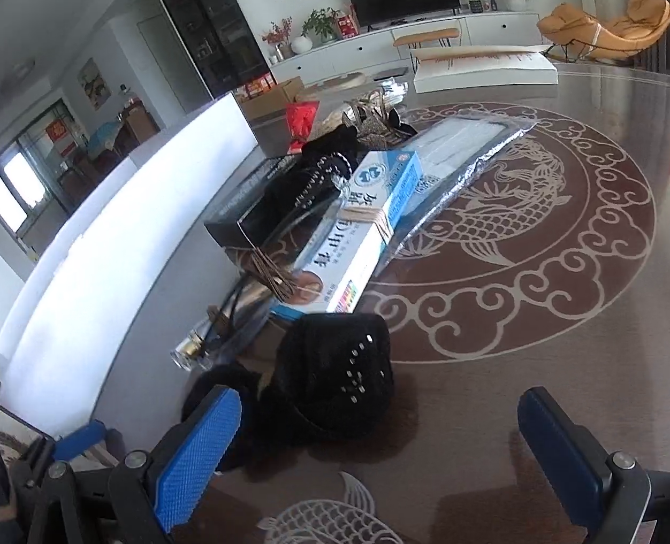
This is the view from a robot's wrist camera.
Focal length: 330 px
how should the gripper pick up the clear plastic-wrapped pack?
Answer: gently by an edge, since the film may slip
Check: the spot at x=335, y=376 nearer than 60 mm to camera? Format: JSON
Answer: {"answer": false}
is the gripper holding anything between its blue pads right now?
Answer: No, there's nothing between the pads.
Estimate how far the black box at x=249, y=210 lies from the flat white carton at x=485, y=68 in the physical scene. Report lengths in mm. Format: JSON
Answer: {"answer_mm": 363}
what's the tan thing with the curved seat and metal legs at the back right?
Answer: a lounge chair
